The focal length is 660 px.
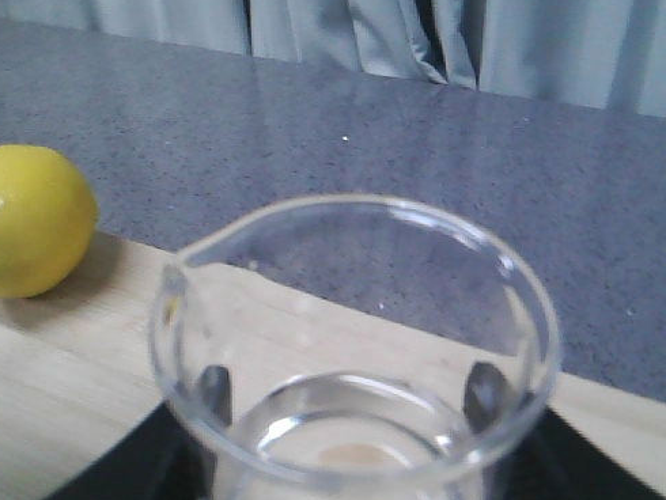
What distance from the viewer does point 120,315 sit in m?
0.308

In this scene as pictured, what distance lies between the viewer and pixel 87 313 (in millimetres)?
309

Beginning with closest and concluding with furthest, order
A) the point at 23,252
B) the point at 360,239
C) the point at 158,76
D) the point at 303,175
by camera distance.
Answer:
the point at 360,239
the point at 23,252
the point at 303,175
the point at 158,76

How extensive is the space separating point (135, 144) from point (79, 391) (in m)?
0.265

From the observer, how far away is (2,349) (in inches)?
11.46

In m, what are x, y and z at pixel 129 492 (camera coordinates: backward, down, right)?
(-0.077, 0.027, -0.023)

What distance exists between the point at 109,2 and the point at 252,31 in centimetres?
17.5

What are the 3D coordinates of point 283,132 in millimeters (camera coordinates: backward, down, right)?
(-509, -90, -38)

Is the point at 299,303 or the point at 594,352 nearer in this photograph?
the point at 299,303

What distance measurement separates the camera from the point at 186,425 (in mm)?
90

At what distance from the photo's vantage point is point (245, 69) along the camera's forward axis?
2.050ft

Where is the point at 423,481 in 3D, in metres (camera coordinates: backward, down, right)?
(-0.072, 0.025, 0.010)

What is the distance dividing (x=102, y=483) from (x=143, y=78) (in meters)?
0.583

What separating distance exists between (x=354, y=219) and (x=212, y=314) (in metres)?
0.027

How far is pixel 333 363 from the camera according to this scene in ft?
0.416

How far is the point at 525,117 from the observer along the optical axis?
1.719ft

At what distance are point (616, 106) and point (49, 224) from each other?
1.487ft

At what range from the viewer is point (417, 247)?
0.110m

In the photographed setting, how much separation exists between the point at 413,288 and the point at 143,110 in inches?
18.83

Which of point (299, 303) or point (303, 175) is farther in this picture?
point (303, 175)

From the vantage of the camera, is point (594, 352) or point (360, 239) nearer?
point (360, 239)

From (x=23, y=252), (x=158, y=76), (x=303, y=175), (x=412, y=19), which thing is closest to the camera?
(x=23, y=252)

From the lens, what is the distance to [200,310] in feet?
0.321
